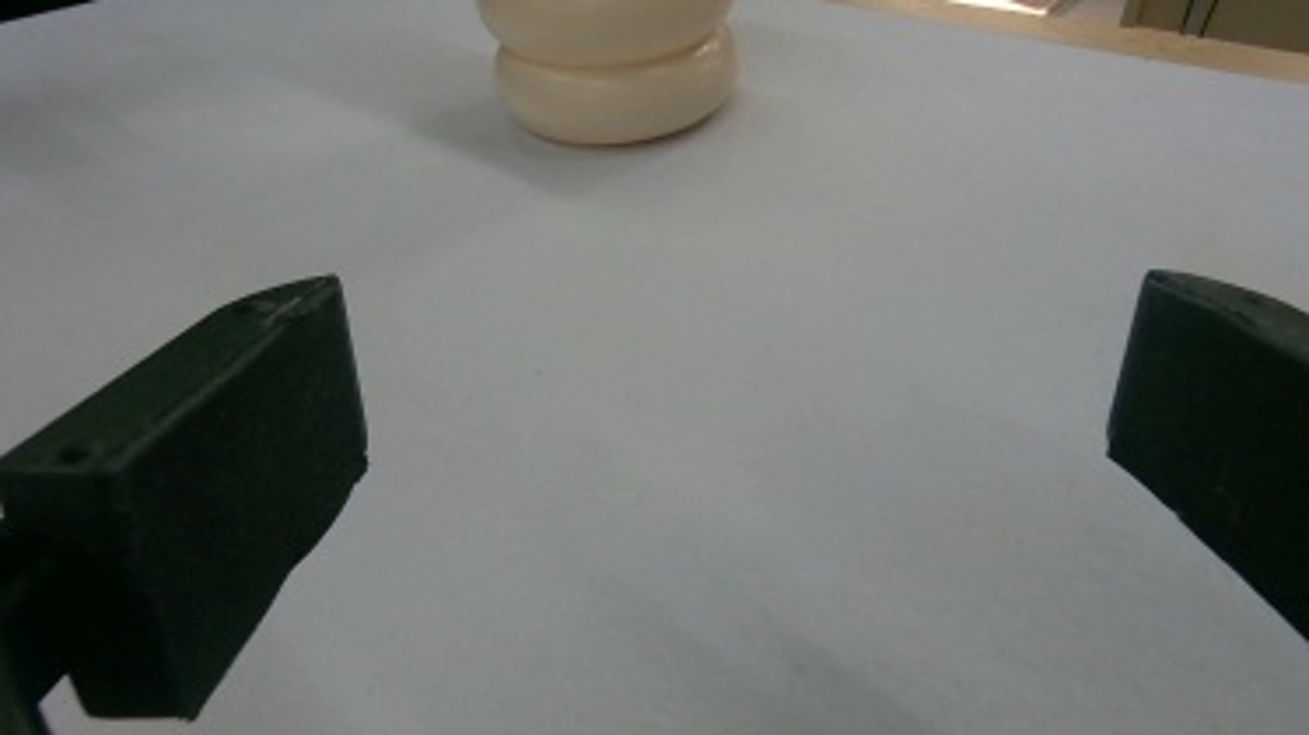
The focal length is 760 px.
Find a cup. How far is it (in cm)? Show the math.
Position in the image: (603, 19)
Edge pixels: (484, 21), (726, 21)
Span in the image = 726 - 484 = 242 px
Actual span ≈ 9.2 cm
Depth = focal length * actual span / span in the image = 760 * 9.2 / 242 = 28.9 cm
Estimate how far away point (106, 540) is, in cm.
5.6
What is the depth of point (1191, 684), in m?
0.131
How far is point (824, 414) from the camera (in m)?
0.187
